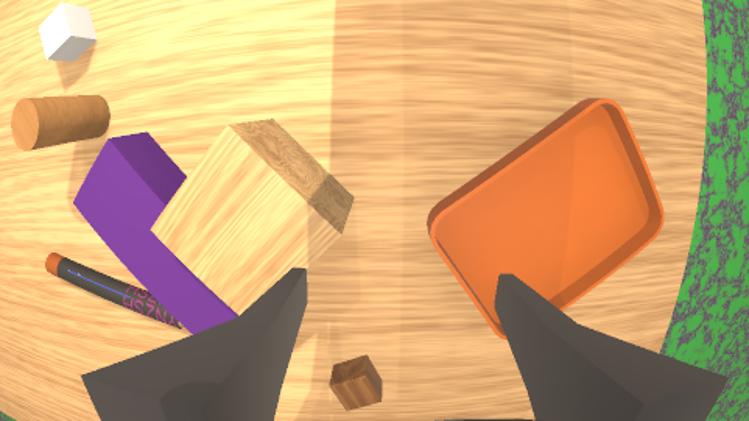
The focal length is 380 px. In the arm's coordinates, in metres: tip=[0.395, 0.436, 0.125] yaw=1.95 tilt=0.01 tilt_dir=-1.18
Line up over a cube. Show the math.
Cube: pixel (355, 382)
Spot straight below the gripper: (398, 237)
Gap right in the image ~ -0.020 m
Gap up in the image ~ -0.077 m
Image right, in the arm's axes = (cos(yaw), sin(yaw)) = (cos(1.95), sin(1.95)) = (-0.370, 0.929)
Image up, in the arm's axes = (-sin(yaw), cos(yaw)) = (-0.929, -0.370)
Move = gap right * image right + gap up * image up = -0.020 * (-0.370, 0.929) + (-0.077) * (-0.929, -0.370) = (0.079, 0.010) m
Goal = tip + move = (0.395, 0.436) + (0.079, 0.010) = (0.474, 0.446) m
Length of the move = sqrt(0.079**2 + 0.010**2) = 0.080 m
Lined up before the move (within 0.02 m)? 0.080 >= 0.02, so no
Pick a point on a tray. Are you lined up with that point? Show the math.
Tray: pixel (552, 211)
Spot straight below the gripper: (398, 237)
Gap right in the image ~ 0.079 m
Gap up in the image ~ 0.017 m
Image right, in the arm's axes = (cos(yaw), sin(yaw)) = (cos(1.95), sin(1.95)) = (-0.370, 0.929)
Image up, in the arm's axes = (-sin(yaw), cos(yaw)) = (-0.929, -0.370)
Move = gap right * image right + gap up * image up = 0.079 * (-0.370, 0.929) + 0.017 * (-0.929, -0.370) = (-0.045, 0.067) m
Goal = tip + move = (0.395, 0.436) + (-0.045, 0.067) = (0.350, 0.503) m
Length of the move = sqrt((-0.045)**2 + 0.067**2) = 0.081 m
Lined up (within 0.02 m)? 0.081 >= 0.02, so no
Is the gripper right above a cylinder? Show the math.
Cylinder: pixel (58, 120)
Spot straight below the gripper: (398, 237)
Gap right in the image ~ -0.168 m
Gap up in the image ~ 0.065 m
Image right, in the arm's axes = (cos(yaw), sin(yaw)) = (cos(1.95), sin(1.95)) = (-0.370, 0.929)
Image up, in the arm's axes = (-sin(yaw), cos(yaw)) = (-0.929, -0.370)
Move = gap right * image right + gap up * image up = -0.168 * (-0.370, 0.929) + 0.065 * (-0.929, -0.370) = (0.002, -0.180) m
Goal = tip + move = (0.395, 0.436) + (0.002, -0.180) = (0.397, 0.256) m
Length of the move = sqrt(0.002**2 + (-0.180)**2) = 0.180 m
Lined up (within 0.02 m)? 0.180 >= 0.02, so no
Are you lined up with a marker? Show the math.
Marker: pixel (109, 289)
Spot straight below the gripper: (398, 237)
Gap right in the image ~ -0.175 m
Gap up in the image ~ -0.040 m
Image right, in the arm's axes = (cos(yaw), sin(yaw)) = (cos(1.95), sin(1.95)) = (-0.370, 0.929)
Image up, in the arm's axes = (-sin(yaw), cos(yaw)) = (-0.929, -0.370)
Move = gap right * image right + gap up * image up = -0.175 * (-0.370, 0.929) + (-0.040) * (-0.929, -0.370) = (0.102, -0.148) m
Goal = tip + move = (0.395, 0.436) + (0.102, -0.148) = (0.497, 0.288) m
Length of the move = sqrt(0.102**2 + (-0.148)**2) = 0.180 m
Lined up (within 0.02 m)? 0.180 >= 0.02, so no
